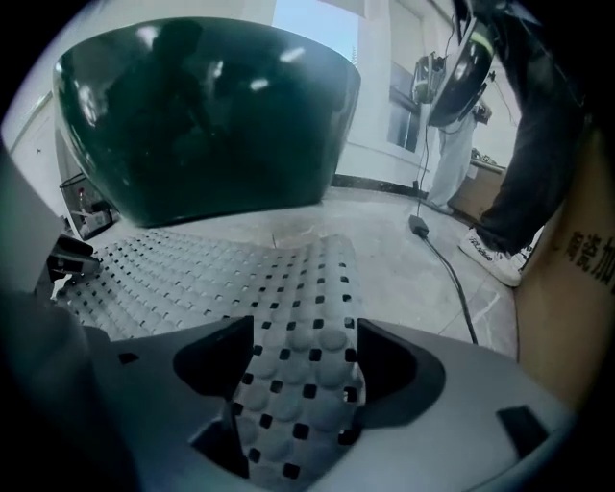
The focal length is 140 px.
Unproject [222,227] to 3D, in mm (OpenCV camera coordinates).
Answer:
(-227, -52, 358)

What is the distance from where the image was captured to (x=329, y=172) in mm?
499

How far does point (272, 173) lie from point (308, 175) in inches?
4.96

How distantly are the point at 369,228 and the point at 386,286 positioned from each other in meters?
0.25

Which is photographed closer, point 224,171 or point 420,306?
point 420,306

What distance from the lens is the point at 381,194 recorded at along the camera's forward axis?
3.397ft

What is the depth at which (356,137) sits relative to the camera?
888 mm

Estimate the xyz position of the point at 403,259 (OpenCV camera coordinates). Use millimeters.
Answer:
(219, 30, 294)

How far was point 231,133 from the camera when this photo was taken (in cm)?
27.5

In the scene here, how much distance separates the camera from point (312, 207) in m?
0.55

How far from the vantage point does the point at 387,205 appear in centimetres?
75.1

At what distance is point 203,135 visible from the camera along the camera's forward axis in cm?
24.9

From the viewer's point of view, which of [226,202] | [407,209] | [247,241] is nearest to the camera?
[247,241]

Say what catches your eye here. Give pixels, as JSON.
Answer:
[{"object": "cable", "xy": [452, 274]}, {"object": "bathtub", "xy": [202, 115]}]

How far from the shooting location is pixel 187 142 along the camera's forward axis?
0.788 ft

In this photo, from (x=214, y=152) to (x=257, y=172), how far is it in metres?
0.12

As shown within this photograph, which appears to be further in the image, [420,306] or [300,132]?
[300,132]

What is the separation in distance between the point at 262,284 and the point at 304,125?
16.83 inches
